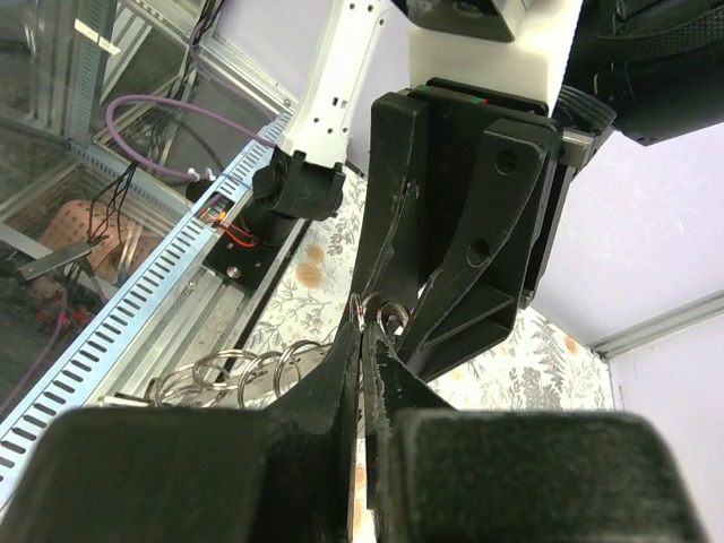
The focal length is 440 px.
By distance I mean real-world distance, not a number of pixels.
Input: Between the point at (82, 78) and the point at (174, 464), what's the distance?
Output: 26.5 inches
Input: Between the point at (690, 148) and the point at (101, 279), what's the distance?
Output: 32.0 inches
Input: Between the point at (125, 234) and the point at (174, 431), what's the distance?
Output: 20.1 inches
Input: Let me know the depth of the point at (125, 234).
Output: 18.8 inches
Input: Given the point at (688, 216) and the point at (82, 78), return the one farther from the camera.
Output: The point at (688, 216)
Input: Work out which of the point at (690, 148) and the point at (174, 431) is closer to the camera.
Output: The point at (174, 431)
Input: Where along the depth axis is the point at (101, 279), counting from the camera?
Output: 17.3 inches
Input: What depth would a depth sensor at the camera report for the point at (174, 464)?
Output: 1.3 inches
